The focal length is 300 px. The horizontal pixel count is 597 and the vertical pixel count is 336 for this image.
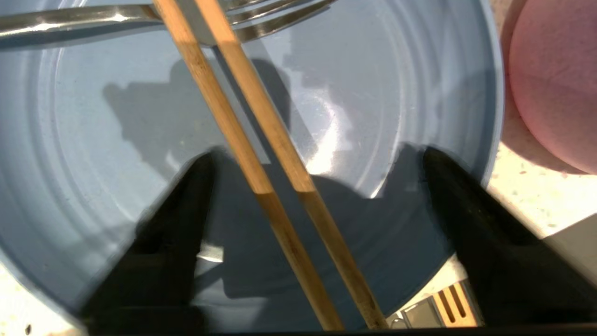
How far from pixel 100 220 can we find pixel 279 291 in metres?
0.086

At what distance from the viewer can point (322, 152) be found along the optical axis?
0.146m

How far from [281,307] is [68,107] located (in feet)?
0.421

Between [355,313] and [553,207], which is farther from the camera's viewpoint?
[553,207]

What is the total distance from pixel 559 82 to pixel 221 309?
164 millimetres

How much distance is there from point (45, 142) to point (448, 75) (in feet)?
0.588

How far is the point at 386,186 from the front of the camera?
144 millimetres

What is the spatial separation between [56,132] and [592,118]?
0.722 ft

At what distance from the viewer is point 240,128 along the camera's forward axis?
0.108 m

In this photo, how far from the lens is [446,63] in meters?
0.136

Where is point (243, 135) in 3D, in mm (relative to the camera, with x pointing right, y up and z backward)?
(-19, 13, -108)

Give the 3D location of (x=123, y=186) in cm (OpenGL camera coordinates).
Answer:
(-7.9, -0.6, -13.9)

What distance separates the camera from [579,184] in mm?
160

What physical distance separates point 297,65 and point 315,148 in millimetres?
41

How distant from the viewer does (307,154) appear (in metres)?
0.145

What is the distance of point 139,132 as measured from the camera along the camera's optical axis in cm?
14.2

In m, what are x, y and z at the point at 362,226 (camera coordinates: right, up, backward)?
(0.031, -0.025, -0.142)

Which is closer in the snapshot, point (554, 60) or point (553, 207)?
point (554, 60)

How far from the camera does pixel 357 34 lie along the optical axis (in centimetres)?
14.5

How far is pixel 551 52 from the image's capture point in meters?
0.114
